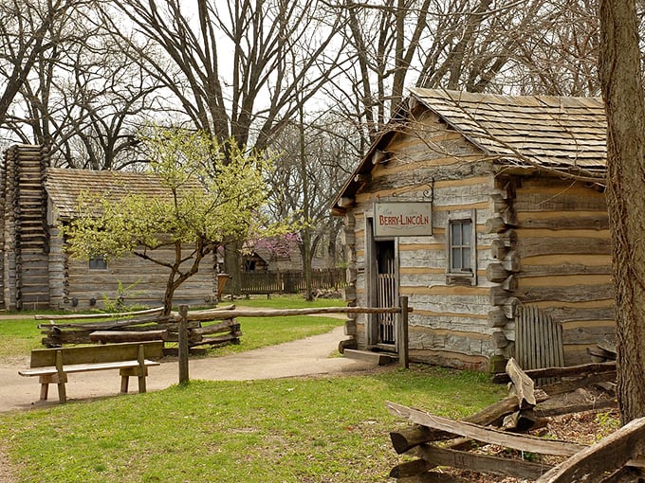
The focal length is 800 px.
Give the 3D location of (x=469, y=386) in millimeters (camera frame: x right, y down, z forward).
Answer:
(2128, 2114, 11688)

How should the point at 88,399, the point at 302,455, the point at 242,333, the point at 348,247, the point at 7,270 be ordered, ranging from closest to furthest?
1. the point at 302,455
2. the point at 88,399
3. the point at 348,247
4. the point at 242,333
5. the point at 7,270

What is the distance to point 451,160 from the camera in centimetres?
1326

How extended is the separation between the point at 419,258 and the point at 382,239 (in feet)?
4.73

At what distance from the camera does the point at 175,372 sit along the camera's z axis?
48.8 ft

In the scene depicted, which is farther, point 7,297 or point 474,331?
point 7,297

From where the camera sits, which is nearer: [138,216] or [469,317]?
[469,317]

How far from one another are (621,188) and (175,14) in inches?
1089

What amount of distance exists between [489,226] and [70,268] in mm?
20376

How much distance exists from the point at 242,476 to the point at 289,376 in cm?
592

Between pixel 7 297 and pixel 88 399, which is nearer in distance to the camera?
pixel 88 399

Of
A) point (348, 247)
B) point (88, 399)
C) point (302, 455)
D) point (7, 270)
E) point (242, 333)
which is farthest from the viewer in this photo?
point (7, 270)

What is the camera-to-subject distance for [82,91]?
40875mm

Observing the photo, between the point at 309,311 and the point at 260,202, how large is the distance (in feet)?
20.6

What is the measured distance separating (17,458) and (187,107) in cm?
2615

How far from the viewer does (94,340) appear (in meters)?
16.5

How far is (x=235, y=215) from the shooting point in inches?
712

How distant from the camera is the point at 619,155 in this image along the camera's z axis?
6488 millimetres

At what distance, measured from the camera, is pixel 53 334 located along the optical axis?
16953 millimetres

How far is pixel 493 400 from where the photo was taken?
35.0 feet

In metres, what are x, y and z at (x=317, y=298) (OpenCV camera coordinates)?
(-0.25, 2.77, 38.78)

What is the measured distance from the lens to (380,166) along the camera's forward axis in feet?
49.2

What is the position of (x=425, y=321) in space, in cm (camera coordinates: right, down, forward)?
(177, 138, 1388)
